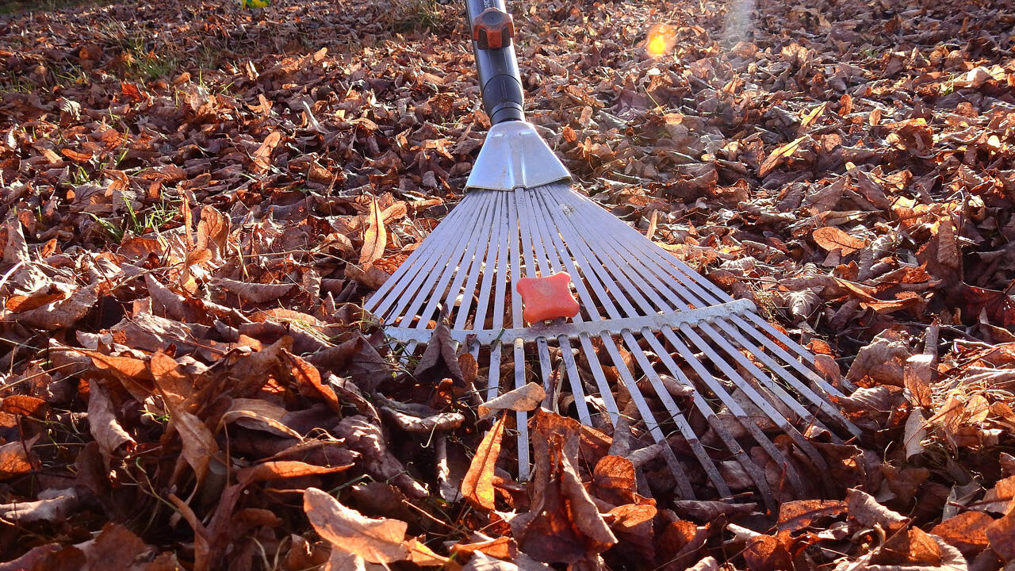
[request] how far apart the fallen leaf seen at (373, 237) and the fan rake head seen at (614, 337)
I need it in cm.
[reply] About 26.1cm.
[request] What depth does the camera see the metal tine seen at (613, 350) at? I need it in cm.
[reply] About 62.2cm.
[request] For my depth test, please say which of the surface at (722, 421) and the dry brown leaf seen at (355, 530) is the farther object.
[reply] The surface at (722, 421).
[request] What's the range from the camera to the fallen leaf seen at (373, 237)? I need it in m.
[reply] About 0.746m.
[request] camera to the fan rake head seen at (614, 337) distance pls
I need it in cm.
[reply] About 64.9cm.
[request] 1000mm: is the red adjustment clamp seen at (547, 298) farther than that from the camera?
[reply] No.
